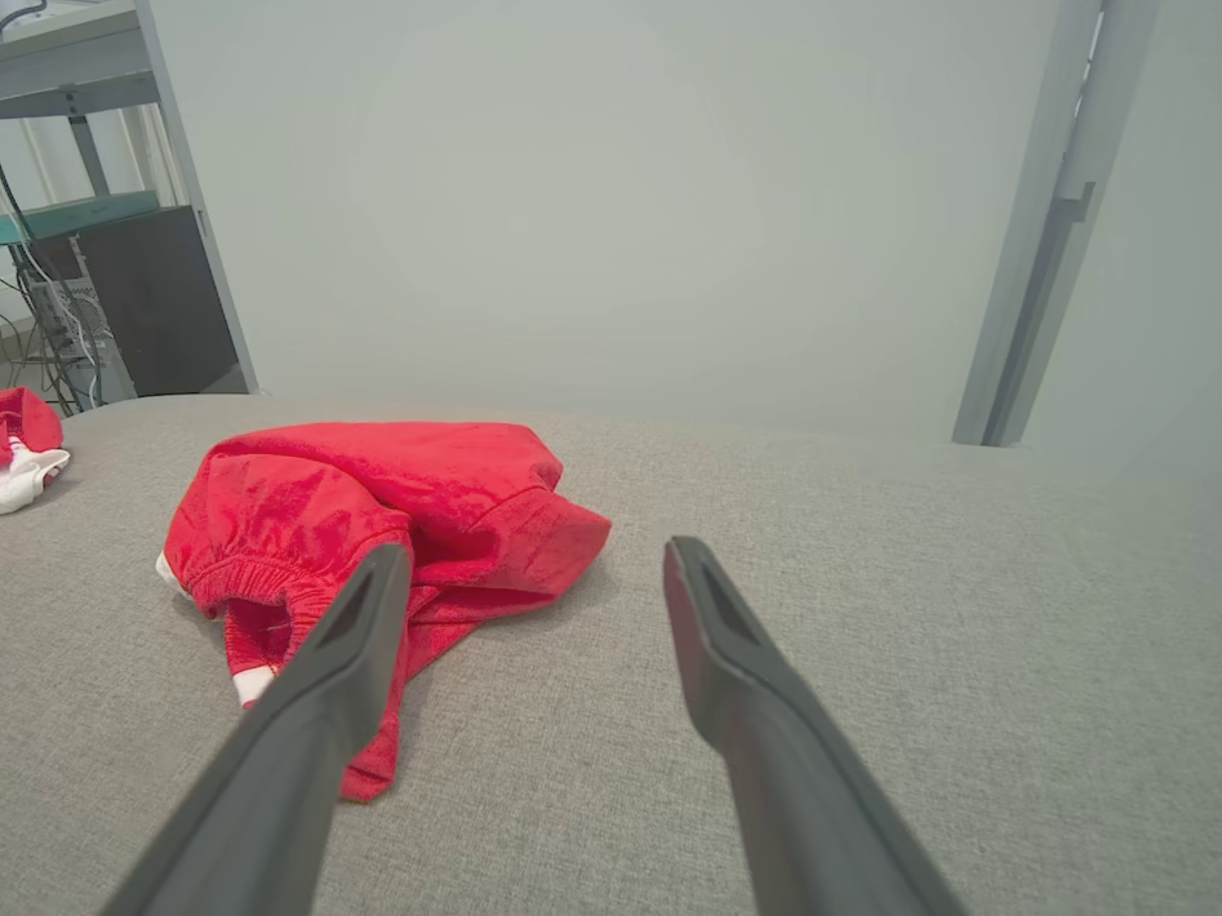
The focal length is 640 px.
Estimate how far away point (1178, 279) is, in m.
0.537
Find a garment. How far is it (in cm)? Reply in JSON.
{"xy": [374, 502], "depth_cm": 24.8}
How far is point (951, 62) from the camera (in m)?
0.523
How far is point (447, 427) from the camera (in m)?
0.299
